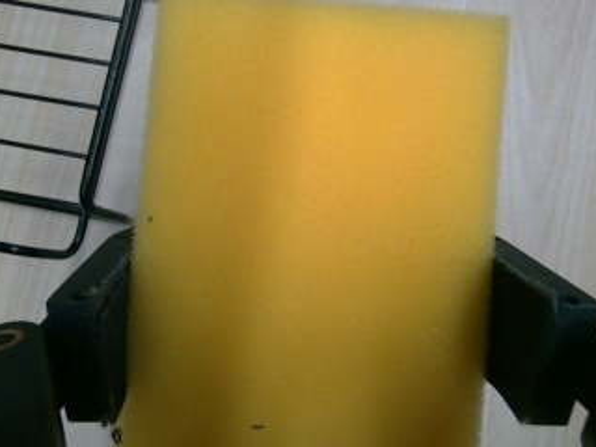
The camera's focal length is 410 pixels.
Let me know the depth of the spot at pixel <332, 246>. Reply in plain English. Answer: That's 7.2 centimeters.
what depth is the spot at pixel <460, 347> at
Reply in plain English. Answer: Its depth is about 7.8 centimeters.
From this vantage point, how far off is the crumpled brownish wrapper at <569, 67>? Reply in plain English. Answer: I don't see the crumpled brownish wrapper anywhere in the frame.
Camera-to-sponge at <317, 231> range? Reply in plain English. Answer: 7.1 centimeters or so.
